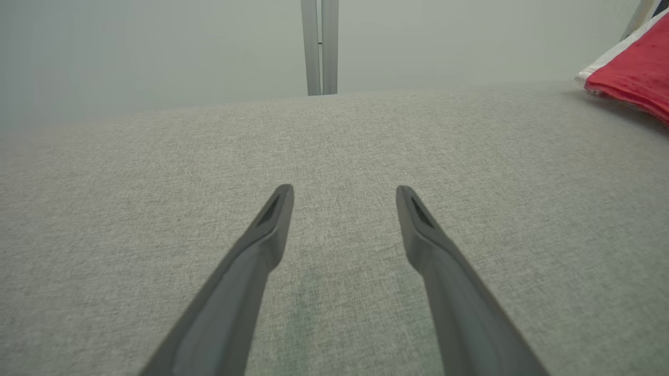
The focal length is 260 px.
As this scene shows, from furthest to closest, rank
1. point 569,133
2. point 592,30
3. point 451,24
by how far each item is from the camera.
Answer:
point 592,30, point 451,24, point 569,133

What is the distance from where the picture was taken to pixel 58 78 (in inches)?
19.91

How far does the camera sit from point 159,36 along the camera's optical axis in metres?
0.51

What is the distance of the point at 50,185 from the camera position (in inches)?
7.54

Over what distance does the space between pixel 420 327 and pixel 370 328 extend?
0.076 ft

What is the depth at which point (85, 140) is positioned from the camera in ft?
0.83

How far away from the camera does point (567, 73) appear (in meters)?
0.80

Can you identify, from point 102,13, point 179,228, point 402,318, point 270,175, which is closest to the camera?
point 402,318

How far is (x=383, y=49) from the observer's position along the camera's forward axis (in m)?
0.63

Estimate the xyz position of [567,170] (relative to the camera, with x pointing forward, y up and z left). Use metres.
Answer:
(0.199, 0.007, -0.190)

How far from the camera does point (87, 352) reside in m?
0.10

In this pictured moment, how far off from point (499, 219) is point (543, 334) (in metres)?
0.07

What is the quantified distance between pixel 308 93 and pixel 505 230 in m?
0.59

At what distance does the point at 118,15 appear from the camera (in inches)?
18.52

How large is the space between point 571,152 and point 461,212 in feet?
0.49

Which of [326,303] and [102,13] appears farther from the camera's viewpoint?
[102,13]

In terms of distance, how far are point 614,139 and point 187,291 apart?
0.39 m

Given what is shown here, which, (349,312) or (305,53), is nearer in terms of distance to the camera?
(349,312)

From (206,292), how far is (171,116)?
30.1cm

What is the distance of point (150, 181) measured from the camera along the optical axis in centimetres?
19.1

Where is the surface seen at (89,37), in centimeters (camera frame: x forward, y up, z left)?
(47.9, 28.2, 48.6)

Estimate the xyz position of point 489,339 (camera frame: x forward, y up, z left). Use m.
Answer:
(0.054, -0.036, -0.035)

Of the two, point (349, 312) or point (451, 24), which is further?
point (451, 24)
